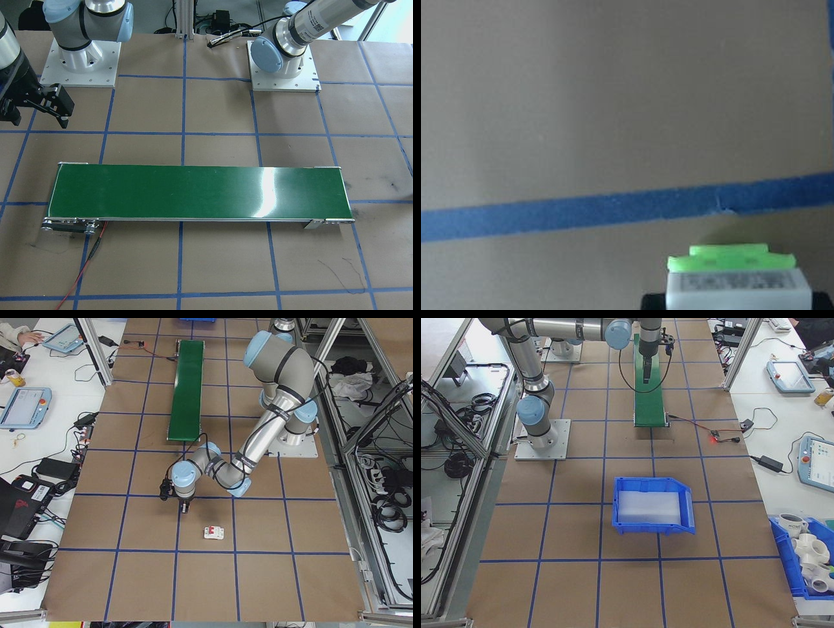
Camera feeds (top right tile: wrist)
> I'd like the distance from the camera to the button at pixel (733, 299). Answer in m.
0.130 m.
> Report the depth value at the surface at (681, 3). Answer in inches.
6.2 in.
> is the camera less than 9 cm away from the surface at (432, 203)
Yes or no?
No.
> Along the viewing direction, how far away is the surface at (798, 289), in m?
0.131 m.
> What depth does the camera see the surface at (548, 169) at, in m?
0.170 m.
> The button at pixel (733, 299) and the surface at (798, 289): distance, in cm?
1.7 cm.
